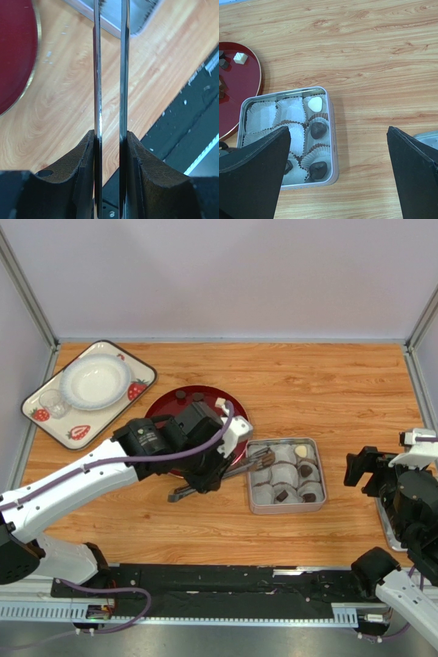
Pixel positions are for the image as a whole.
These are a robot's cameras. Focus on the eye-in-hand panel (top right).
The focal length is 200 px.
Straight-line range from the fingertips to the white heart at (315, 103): 268 millimetres.
